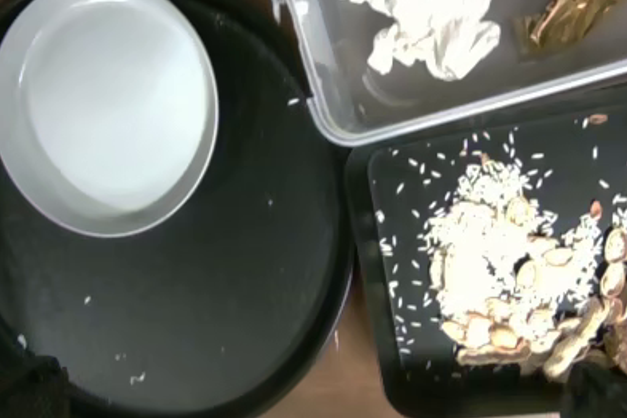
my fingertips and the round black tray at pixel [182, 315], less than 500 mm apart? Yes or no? yes
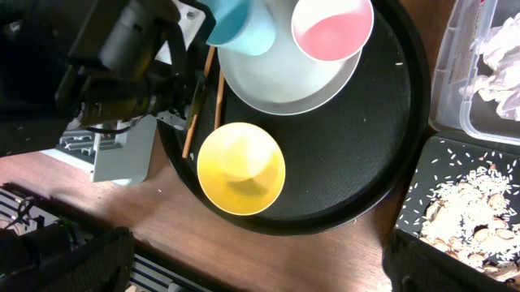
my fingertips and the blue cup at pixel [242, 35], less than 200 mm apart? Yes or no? no
